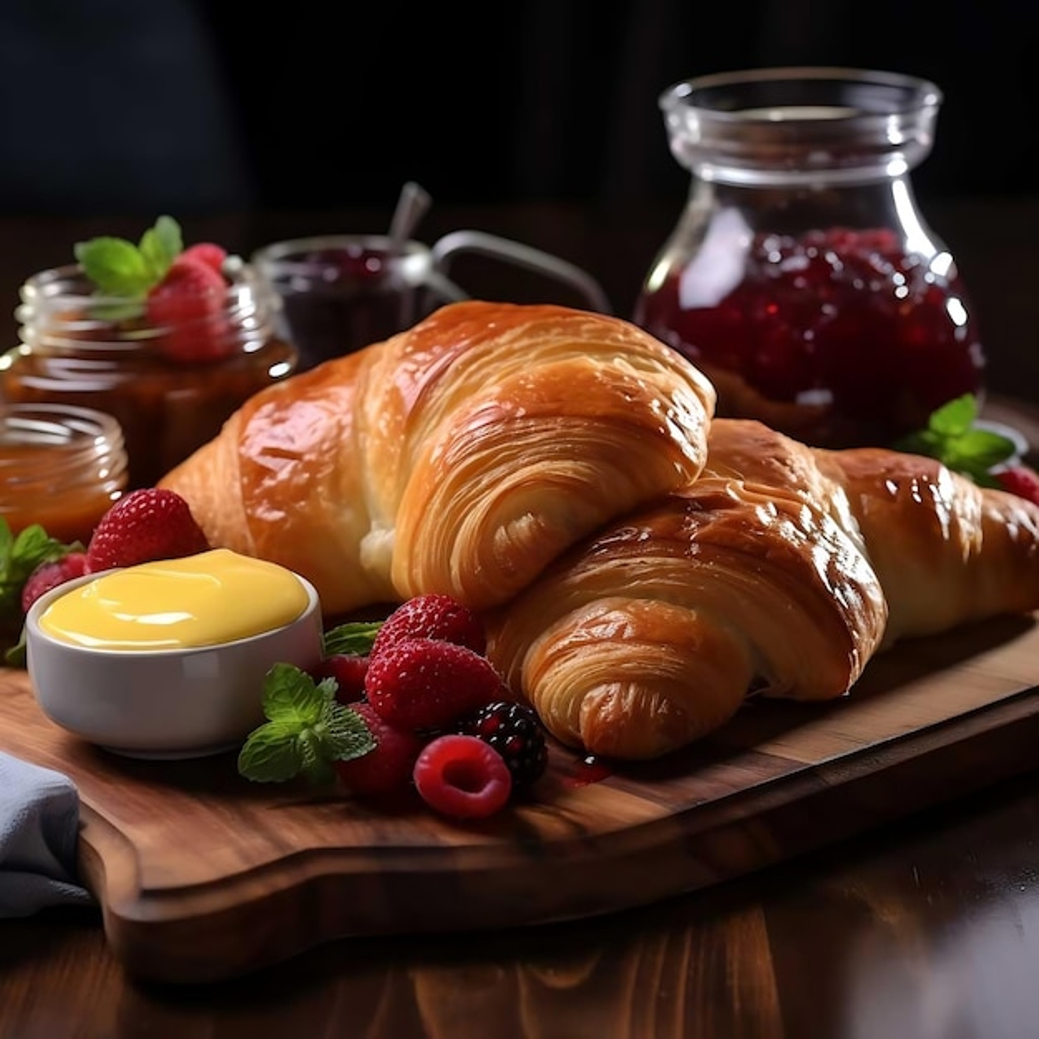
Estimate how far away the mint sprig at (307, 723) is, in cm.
54.2
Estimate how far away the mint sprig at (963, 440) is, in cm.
70.2
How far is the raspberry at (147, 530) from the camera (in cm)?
61.0
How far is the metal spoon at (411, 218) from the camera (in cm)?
86.7
